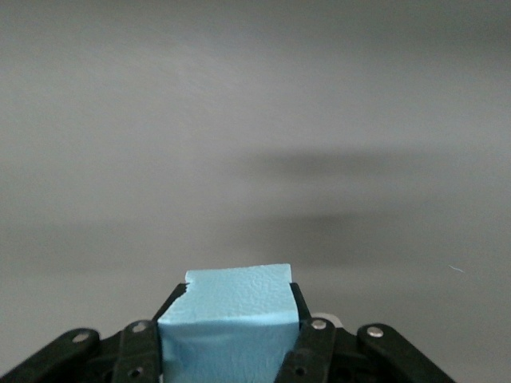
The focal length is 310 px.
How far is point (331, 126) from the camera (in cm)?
35.7
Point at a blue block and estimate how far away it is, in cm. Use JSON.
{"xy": [229, 331], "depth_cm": 12.5}
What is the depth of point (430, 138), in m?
0.359
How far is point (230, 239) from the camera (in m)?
0.394
